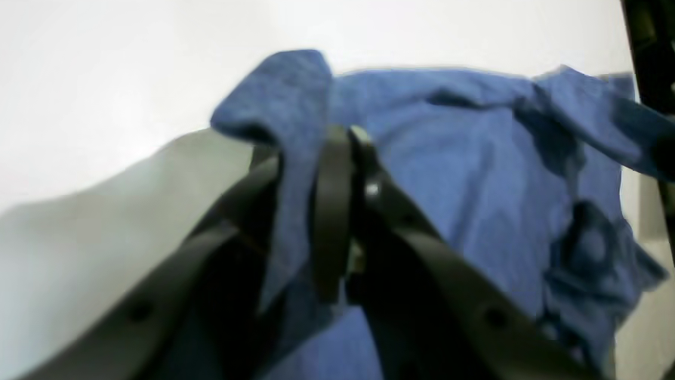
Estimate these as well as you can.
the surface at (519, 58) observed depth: 16.7 inches
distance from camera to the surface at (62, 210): 6.1 inches
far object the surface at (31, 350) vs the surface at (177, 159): the surface at (177, 159)
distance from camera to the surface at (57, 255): 6.0 inches
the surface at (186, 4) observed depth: 7.8 inches
